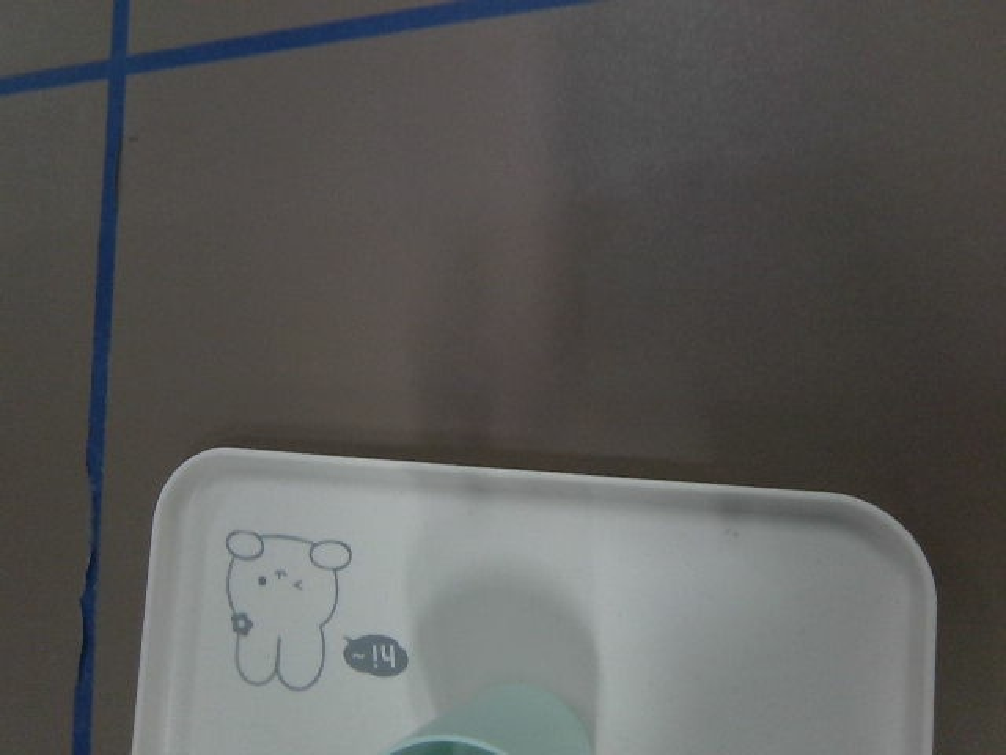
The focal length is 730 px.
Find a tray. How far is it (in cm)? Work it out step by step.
Pixel: (337, 598)
Opposite edges: (146, 601), (934, 601)
Size in the image = 934 − 146 = 788 px
Physical size ≈ 32.2 cm
Distance from the camera = focal length × physical size / size in the image = 730 × 32.2 / 788 = 29.8 cm
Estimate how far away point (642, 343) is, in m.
0.297
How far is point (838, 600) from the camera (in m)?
0.264
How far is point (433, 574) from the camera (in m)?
0.304
